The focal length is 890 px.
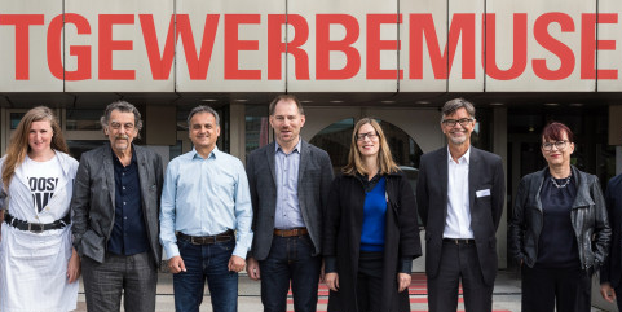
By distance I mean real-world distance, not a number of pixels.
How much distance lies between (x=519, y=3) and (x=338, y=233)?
9.74m

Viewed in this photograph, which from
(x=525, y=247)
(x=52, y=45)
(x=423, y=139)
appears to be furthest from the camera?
(x=423, y=139)

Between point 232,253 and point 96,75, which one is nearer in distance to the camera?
point 232,253

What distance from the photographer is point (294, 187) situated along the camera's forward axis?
5998 mm

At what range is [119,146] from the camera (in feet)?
19.5

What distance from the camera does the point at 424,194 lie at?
6.07 metres

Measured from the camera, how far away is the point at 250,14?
14.5 meters

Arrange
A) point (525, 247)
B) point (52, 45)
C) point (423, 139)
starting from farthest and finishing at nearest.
point (423, 139)
point (52, 45)
point (525, 247)

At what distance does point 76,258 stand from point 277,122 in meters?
1.64

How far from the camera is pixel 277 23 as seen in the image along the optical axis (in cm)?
1453

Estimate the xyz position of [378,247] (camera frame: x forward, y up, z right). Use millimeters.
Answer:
(5851, -601, 439)

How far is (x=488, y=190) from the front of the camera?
5970mm

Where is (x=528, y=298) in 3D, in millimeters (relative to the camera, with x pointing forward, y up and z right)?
(5908, -936, 1425)

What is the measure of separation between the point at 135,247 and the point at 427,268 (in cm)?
197

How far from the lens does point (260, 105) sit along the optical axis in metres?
16.2

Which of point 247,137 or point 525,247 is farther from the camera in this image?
point 247,137

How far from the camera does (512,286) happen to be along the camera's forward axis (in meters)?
14.5

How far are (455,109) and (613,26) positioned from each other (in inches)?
381

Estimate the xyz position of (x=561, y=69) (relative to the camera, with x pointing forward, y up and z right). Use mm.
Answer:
(14664, 1387, 4029)

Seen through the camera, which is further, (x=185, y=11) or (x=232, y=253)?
(x=185, y=11)

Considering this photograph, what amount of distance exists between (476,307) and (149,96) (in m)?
9.99

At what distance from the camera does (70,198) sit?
598 cm

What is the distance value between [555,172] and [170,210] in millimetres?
2552
